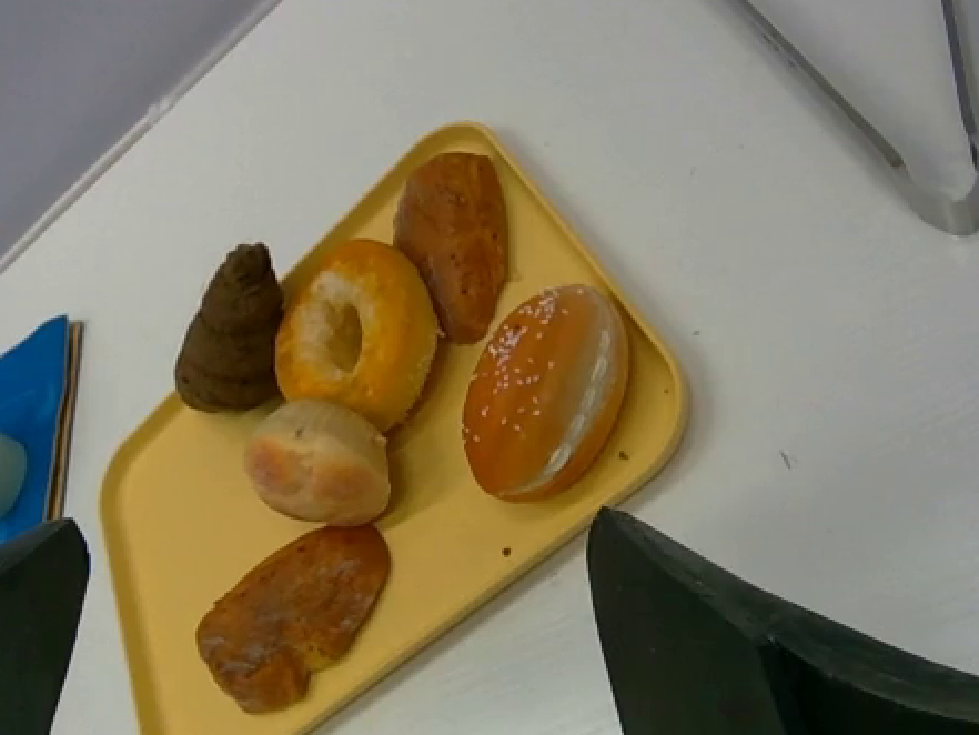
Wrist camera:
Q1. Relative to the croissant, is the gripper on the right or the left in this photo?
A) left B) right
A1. B)

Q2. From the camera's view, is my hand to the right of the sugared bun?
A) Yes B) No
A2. B)

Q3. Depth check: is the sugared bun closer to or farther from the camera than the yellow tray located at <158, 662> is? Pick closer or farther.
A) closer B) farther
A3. A)

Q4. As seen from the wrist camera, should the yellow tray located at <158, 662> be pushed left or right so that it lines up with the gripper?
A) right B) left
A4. A)

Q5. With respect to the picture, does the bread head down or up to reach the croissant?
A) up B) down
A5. A)

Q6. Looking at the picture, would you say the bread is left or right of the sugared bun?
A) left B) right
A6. A)

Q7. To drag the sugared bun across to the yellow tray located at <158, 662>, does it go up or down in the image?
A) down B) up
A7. A)

